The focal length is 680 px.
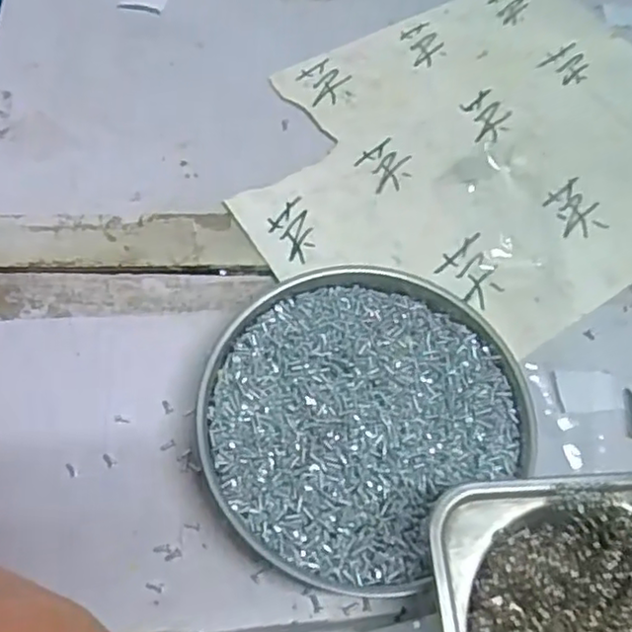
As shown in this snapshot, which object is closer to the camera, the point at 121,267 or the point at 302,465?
the point at 302,465

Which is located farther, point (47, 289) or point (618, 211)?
point (618, 211)

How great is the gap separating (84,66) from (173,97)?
0.056m

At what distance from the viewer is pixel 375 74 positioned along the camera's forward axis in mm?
399

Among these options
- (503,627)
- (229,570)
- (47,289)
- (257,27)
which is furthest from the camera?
(257,27)

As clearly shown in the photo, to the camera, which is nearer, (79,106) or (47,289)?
(47,289)

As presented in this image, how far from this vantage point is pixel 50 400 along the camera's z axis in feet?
0.963

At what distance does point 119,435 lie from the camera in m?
0.289

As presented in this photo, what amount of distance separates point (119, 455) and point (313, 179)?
168 mm

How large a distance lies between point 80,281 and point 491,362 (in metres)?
0.194

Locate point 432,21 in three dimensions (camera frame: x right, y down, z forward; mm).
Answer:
(73, -186, 426)

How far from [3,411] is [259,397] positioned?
110mm

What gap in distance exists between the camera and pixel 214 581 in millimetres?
266

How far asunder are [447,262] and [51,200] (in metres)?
0.198

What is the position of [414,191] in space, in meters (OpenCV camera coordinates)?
(0.052, -0.066, 0.358)

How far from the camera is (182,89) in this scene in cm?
38.0

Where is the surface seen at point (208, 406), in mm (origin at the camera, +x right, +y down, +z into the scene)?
(-45, 38, 283)

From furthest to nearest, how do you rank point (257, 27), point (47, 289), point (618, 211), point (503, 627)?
1. point (257, 27)
2. point (618, 211)
3. point (47, 289)
4. point (503, 627)

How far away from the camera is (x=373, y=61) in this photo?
1.325ft

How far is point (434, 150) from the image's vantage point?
370mm

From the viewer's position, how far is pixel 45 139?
353 millimetres

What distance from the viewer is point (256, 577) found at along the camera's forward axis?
0.268 metres

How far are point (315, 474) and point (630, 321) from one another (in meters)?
0.178
